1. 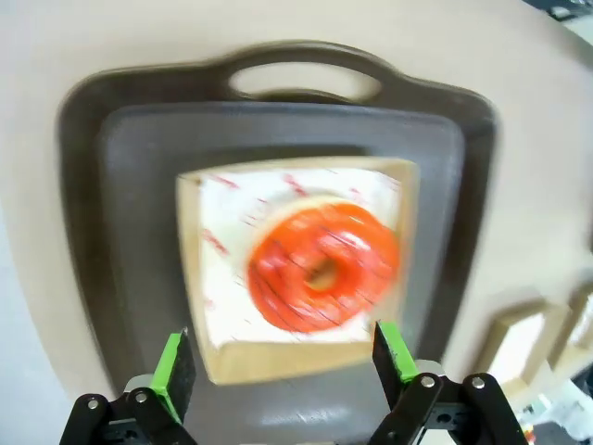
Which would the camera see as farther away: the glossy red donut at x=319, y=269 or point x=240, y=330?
point x=240, y=330

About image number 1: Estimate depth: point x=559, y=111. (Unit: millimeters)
246mm

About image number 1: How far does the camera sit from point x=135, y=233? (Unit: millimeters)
202mm

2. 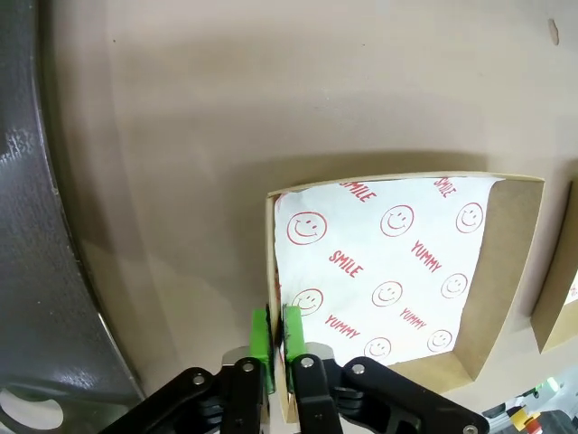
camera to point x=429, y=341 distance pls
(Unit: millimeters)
188mm

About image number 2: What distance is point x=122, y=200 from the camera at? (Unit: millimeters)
137mm

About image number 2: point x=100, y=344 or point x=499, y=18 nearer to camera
point x=499, y=18

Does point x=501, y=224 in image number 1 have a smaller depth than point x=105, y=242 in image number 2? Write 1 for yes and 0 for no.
0

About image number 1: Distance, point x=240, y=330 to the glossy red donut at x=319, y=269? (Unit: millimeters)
81mm

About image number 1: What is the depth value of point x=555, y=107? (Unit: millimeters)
244mm

